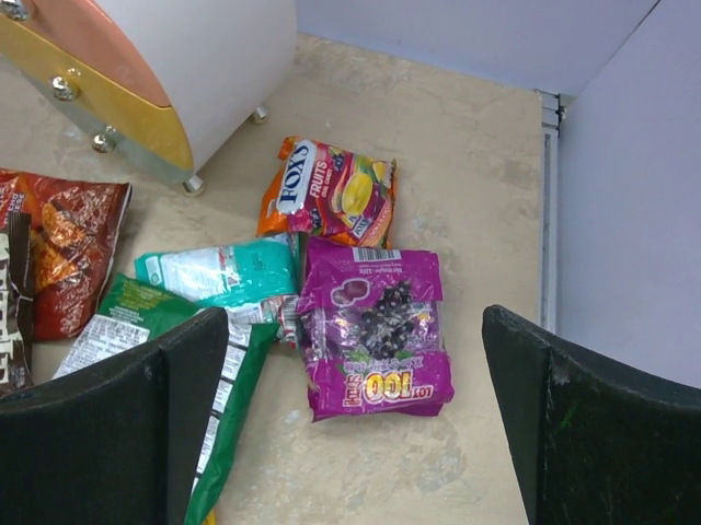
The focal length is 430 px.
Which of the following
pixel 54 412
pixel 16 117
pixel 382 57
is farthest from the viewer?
pixel 382 57

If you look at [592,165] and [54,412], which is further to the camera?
[592,165]

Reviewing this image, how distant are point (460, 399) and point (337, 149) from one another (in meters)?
0.31

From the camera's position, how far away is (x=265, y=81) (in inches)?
16.69

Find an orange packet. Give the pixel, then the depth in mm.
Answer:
[329, 197], 468 mm

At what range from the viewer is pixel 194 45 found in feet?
1.04

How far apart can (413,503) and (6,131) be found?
59.9 cm

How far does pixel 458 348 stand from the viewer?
467mm

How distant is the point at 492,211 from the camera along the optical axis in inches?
21.06

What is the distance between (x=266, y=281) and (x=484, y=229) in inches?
10.66

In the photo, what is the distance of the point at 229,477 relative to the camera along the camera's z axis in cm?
39.4

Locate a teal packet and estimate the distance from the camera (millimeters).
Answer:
(219, 271), 426 millimeters

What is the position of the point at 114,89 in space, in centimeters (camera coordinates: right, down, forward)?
(-18.9, -13.9, 32.9)

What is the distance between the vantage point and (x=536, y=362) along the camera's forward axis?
0.10m

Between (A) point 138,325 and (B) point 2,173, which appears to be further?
(B) point 2,173

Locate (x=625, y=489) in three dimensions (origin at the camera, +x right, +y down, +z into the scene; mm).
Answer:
(45, 37, 72)

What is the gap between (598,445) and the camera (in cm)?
7.8

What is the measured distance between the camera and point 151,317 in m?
0.39

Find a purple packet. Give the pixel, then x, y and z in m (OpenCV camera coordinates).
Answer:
(375, 326), at (0.016, 0.055, 0.409)

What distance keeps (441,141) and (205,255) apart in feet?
1.09
